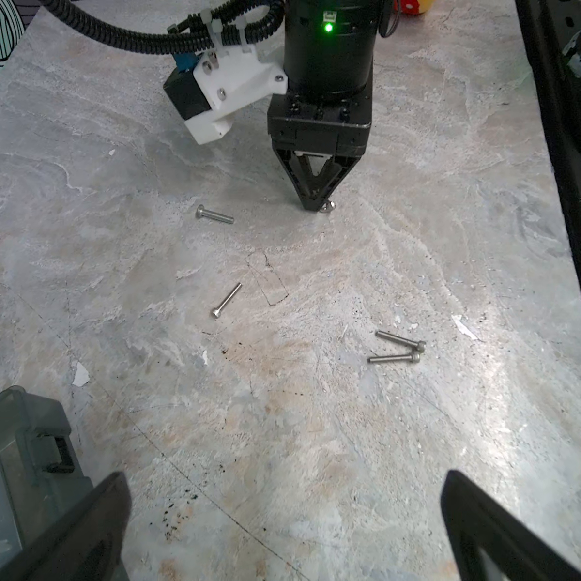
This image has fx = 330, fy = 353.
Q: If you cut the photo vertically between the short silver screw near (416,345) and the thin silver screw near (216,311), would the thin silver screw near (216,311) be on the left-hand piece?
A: Yes
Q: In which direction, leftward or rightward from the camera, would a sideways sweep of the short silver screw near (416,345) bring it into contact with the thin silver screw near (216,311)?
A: Leftward
